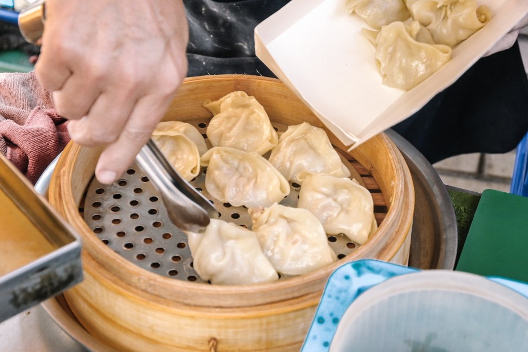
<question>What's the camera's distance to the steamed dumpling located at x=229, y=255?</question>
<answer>Roughly 613 mm.</answer>
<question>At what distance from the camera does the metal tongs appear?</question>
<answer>Roughly 593 mm.</answer>
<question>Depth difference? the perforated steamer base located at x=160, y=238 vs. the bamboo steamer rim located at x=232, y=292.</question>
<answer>Roughly 99 mm.</answer>
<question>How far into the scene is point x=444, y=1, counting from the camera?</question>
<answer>Roughly 793 mm.</answer>
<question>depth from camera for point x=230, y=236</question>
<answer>Roughly 626 mm.</answer>
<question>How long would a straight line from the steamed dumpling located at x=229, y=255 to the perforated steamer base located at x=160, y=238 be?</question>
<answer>Roughly 67 mm.</answer>
